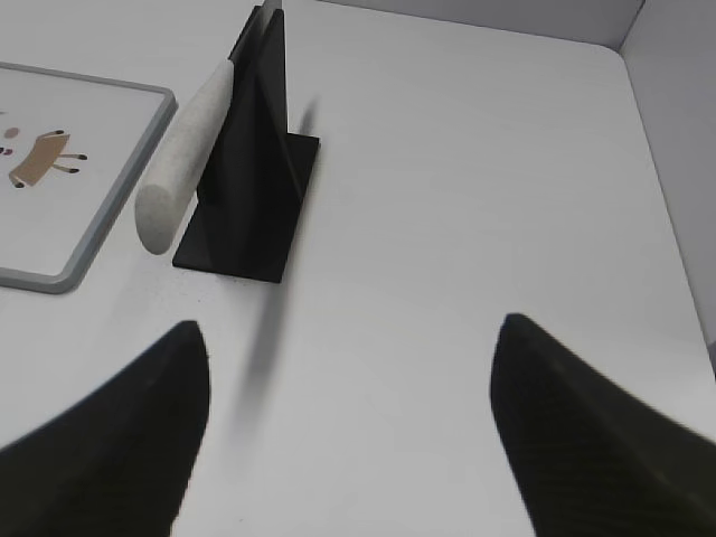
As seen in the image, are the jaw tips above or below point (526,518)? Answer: Above
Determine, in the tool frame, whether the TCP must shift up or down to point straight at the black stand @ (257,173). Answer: Down
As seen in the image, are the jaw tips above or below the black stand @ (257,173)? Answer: Below
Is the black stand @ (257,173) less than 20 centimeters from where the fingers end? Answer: No
